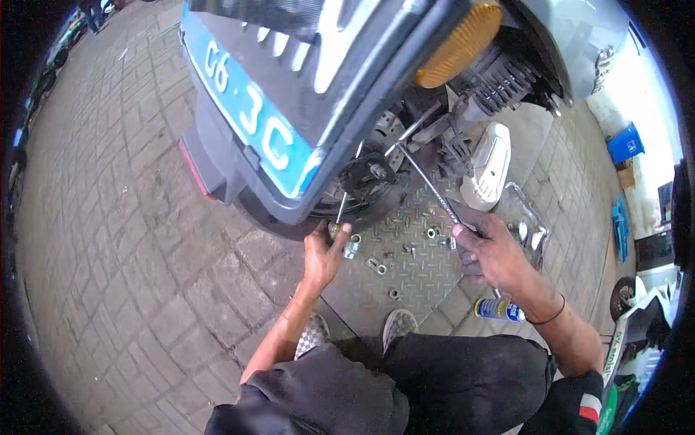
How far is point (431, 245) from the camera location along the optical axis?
64.3cm

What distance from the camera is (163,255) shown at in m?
0.48

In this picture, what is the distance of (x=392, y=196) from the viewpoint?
20.45 inches

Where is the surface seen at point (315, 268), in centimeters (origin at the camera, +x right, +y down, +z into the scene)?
(-6.2, 9.6, 39.2)

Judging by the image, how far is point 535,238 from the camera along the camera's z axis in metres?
0.71

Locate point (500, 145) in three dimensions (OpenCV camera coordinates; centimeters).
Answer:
(60.2, -27.6, 70.4)

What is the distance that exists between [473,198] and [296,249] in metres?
0.57

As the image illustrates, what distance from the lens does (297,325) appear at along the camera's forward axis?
0.36 m

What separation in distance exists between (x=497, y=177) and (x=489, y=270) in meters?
0.61

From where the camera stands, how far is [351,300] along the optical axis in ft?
1.85

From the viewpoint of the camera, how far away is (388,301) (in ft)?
1.90

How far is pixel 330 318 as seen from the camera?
1.776 feet

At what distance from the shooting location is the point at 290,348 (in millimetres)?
347

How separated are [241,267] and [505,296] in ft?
1.89

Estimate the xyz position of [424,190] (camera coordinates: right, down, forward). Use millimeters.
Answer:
(239, -77, 673)
